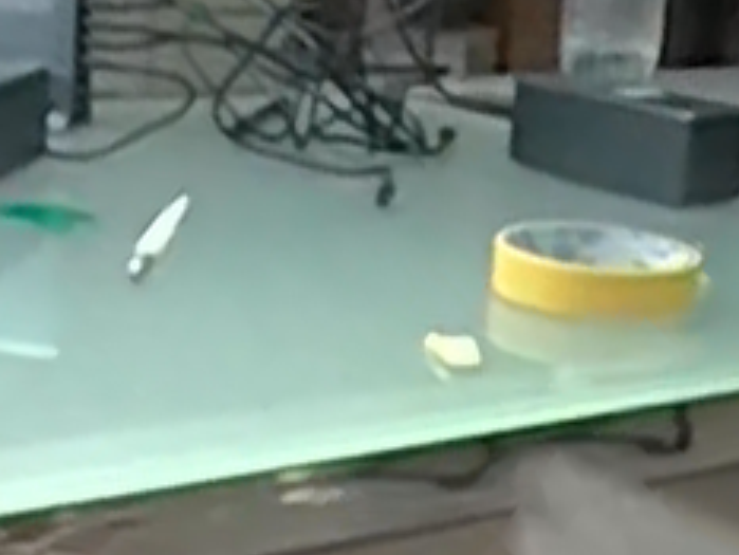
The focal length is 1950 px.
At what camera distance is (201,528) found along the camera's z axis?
23.55 inches

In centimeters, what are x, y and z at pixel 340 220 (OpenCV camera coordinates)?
(-1.7, -3.4, 116.1)

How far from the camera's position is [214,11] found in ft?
3.552

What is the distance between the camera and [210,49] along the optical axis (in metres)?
1.089

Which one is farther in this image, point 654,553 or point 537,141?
point 537,141

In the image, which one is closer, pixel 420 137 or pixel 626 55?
pixel 420 137

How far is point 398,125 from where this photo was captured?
108.1 cm

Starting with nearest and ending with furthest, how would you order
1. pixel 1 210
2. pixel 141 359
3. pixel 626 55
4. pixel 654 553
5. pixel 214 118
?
1. pixel 654 553
2. pixel 1 210
3. pixel 214 118
4. pixel 141 359
5. pixel 626 55

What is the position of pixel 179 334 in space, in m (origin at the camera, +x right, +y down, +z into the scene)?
(-0.113, 0.034, 1.155)

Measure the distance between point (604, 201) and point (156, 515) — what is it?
47.1cm

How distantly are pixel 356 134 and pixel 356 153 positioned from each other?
1.4cm

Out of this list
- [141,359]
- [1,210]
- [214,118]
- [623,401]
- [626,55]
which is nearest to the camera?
[623,401]

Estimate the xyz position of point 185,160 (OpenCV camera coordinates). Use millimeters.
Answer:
(-100, -64, 1057)

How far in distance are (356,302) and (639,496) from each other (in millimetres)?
437

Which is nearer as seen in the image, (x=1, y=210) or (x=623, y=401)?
(x=623, y=401)

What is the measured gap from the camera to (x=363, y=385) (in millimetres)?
1214

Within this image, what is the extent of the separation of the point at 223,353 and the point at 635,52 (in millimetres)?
397

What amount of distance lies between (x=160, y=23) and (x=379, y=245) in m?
0.199

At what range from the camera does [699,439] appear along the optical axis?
0.773 metres

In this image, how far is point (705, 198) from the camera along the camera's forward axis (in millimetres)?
1003

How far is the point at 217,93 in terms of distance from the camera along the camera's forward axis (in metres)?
1.050

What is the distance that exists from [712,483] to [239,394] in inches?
17.69

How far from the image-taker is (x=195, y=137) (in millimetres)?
1054
